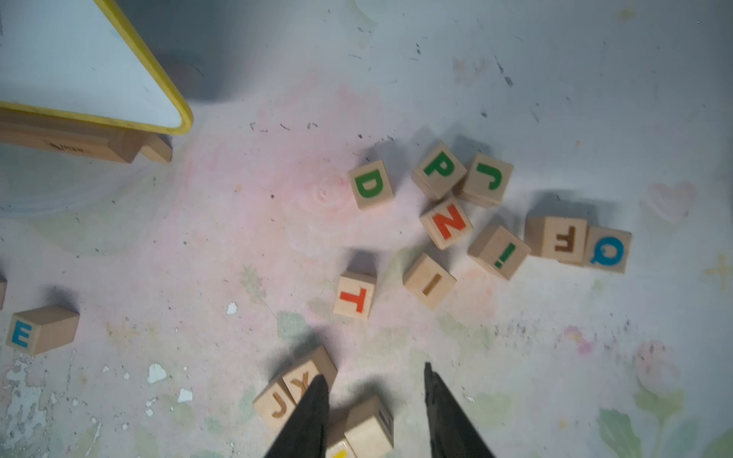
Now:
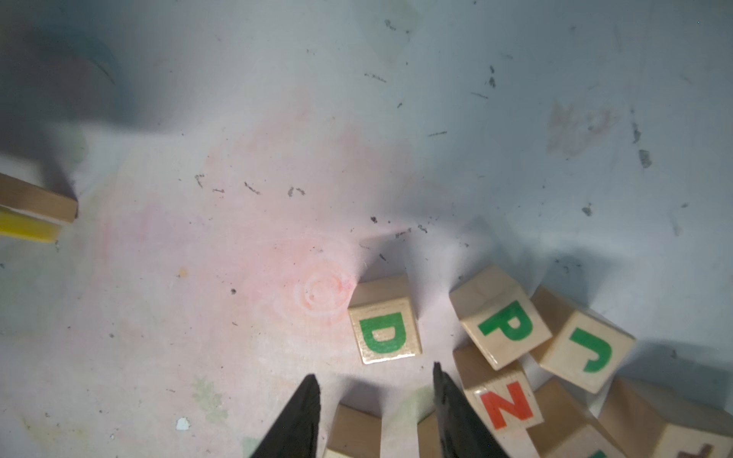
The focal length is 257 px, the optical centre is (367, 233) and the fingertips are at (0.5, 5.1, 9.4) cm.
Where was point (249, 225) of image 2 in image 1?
[283, 150]
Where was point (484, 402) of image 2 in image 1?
[436, 222]
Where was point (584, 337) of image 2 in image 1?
[484, 167]
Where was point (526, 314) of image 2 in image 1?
[449, 158]
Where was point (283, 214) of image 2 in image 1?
[304, 140]
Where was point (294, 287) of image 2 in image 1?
[312, 187]
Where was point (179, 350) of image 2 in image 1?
[232, 247]
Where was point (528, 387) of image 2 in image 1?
[459, 206]
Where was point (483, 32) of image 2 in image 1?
[410, 27]
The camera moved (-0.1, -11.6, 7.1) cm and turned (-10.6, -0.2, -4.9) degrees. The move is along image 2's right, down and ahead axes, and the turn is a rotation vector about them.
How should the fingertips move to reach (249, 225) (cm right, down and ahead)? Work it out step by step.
Same point in image 1: (283, 150)
Lens distortion: small
Without the rotation = (283, 150) rotated by (10.6, 0.2, 4.9) degrees = (287, 86)
Shift in y = 86 − 225 = -139 px
Pixels from centre = 86 − 233 = -147 px
Depth = (focal length × move down − pixels from centre × move ahead) ÷ shift = (257 × (-11.6) − (-147) × 7.1) ÷ (-139) = (-2981.2 − (-1043.7)) ÷ (-139) = -1937.5 ÷ (-139) = 13.9 cm
Right of the camera = (x − centre x) × depth ÷ focal length = (249 − 367) × 13.9 ÷ 257 = -6.4 cm
Down from the camera = (y − centre y) × depth ÷ focal length = (225 − 233) × 13.9 ÷ 257 = -0.4 cm
From the fingertips = (right, down, depth) − fingertips = (-6.4, -0.4, 13.9) − (0.5, 5.1, 9.4) = (-6.9, -5.5, 4.5) cm
Is that point where the fingertips would close? no
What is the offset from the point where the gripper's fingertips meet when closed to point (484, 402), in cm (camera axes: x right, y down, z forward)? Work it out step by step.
Same point in image 1: (436, 222)
Lens distortion: small
Without the rotation = (436, 222) rotated by (10.6, 0.2, 4.9) degrees = (441, 180)
Shift in y = 180 − 402 = -222 px
Pixels from centre = 180 − 233 = -53 px
Depth = (focal length × move down − pixels from centre × move ahead) ÷ shift = (257 × (-11.6) − (-53) × 7.1) ÷ (-222) = (-2981.2 − (-376.3)) ÷ (-222) = -2604.9 ÷ (-222) = 11.7 cm
Right of the camera ≈ 5.3 cm
Down from the camera ≈ 7.2 cm
From the fingertips = (right, down, depth) − fingertips = (5.3, 7.2, 11.7) − (0.5, 5.1, 9.4) = (4.8, 2.1, 2.3) cm
Is that point where the fingertips would close? no
